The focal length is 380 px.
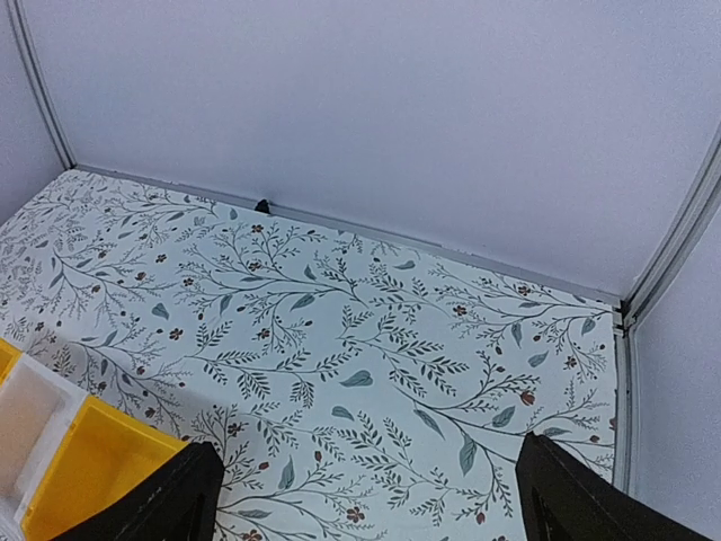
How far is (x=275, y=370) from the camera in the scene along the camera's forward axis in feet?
1.238

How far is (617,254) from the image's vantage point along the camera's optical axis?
40.9cm

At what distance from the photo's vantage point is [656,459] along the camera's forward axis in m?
0.280

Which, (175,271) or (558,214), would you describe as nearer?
(558,214)

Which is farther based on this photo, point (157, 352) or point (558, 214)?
point (558, 214)

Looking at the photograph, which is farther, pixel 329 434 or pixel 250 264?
pixel 250 264

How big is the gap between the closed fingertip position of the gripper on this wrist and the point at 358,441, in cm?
25.5

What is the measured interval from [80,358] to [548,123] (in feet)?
1.962

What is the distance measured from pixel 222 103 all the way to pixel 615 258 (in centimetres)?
56.9

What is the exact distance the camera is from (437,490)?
0.291 meters

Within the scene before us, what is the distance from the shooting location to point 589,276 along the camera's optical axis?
449 millimetres

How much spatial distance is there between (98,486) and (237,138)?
476mm

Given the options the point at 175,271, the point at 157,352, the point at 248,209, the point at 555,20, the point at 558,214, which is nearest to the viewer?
the point at 555,20

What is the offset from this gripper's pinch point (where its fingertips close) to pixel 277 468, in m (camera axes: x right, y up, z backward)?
(-0.076, -0.126, -0.212)

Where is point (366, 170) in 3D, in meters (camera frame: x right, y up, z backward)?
(0.006, 0.124, -0.481)

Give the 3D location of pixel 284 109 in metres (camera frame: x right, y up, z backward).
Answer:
(-0.100, 0.204, -0.461)

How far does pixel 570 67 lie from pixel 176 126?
22.15 inches

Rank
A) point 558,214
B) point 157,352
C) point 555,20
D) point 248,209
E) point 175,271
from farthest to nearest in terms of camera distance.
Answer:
point 248,209 → point 175,271 → point 558,214 → point 157,352 → point 555,20

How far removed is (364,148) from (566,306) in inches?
12.51

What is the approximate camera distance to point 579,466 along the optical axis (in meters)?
0.071

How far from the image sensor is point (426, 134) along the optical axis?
16.35 inches

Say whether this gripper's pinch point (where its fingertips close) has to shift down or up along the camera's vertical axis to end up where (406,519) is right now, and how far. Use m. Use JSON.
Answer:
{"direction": "down", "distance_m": 0.158}

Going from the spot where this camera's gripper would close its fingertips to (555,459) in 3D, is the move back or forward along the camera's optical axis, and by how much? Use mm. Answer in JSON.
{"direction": "back", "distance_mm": 17}

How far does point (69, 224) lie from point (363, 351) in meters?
0.584

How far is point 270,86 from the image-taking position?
0.442 meters

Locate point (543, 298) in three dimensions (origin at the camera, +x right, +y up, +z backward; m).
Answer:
(0.225, -0.037, -0.439)

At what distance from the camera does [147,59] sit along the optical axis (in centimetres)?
47.1
